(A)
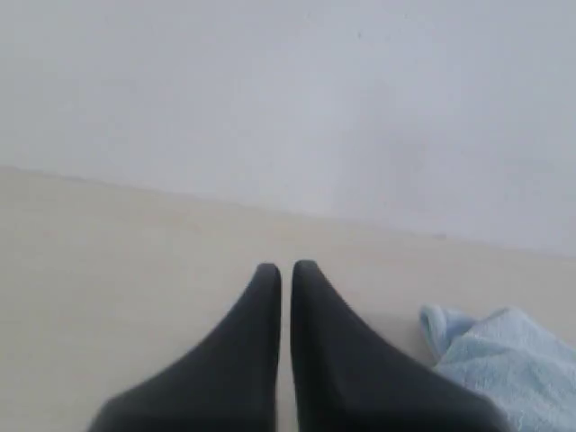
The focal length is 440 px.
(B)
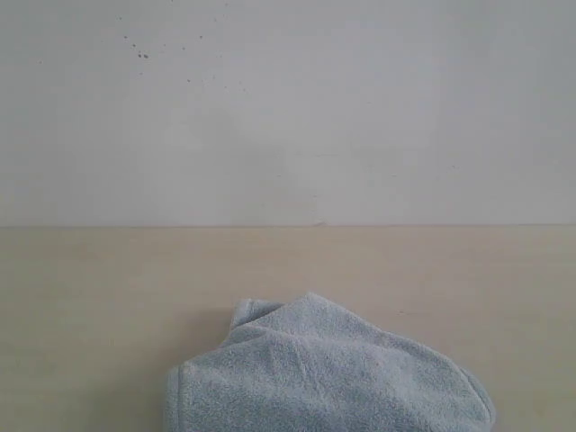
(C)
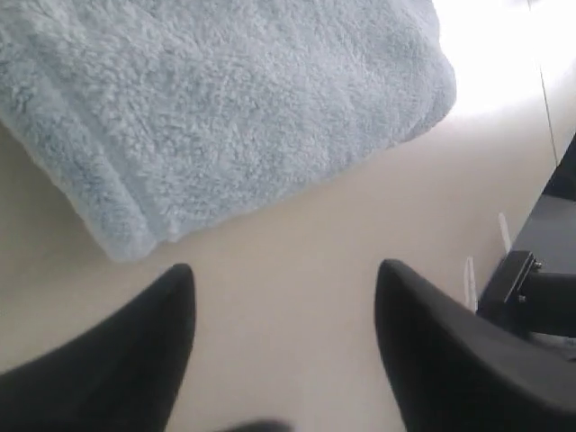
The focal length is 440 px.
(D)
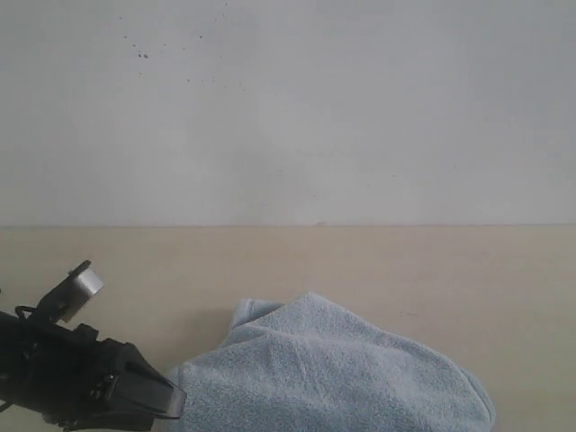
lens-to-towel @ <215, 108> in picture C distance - 17 centimeters
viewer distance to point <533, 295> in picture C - 48 centimeters
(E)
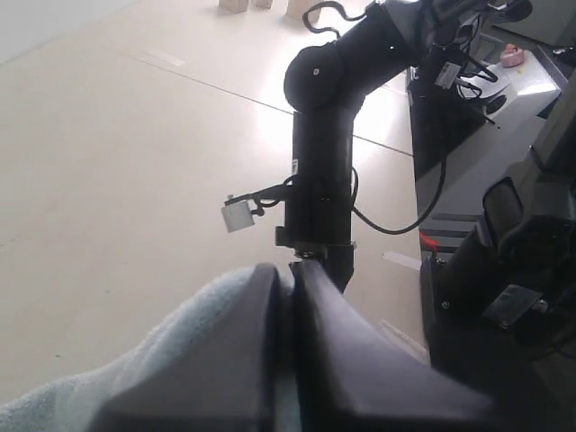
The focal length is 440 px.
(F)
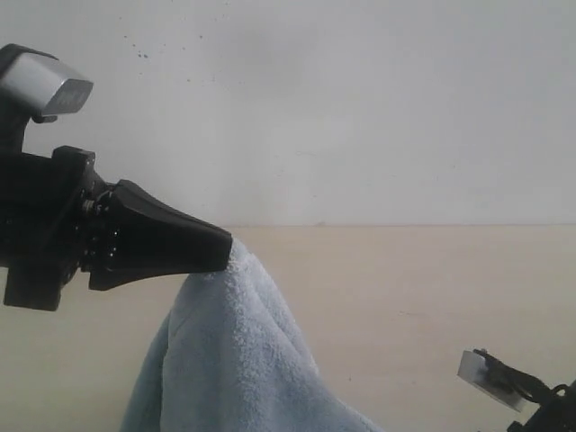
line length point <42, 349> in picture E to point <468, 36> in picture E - 104 centimeters
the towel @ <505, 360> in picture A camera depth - 37 centimeters
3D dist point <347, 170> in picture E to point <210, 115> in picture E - 41 centimeters
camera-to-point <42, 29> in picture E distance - 77 centimeters
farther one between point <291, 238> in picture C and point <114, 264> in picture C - point <291, 238> in picture C
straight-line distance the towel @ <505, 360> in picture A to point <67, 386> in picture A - 35 centimeters
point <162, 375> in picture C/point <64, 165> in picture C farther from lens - point <64, 165> in picture C
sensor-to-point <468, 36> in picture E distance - 104 centimeters
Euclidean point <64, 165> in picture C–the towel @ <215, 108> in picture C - 6 centimeters
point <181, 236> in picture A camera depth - 58 centimeters
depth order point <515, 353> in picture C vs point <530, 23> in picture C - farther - point <530, 23> in picture C
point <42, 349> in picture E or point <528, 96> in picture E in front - point <42, 349> in picture E
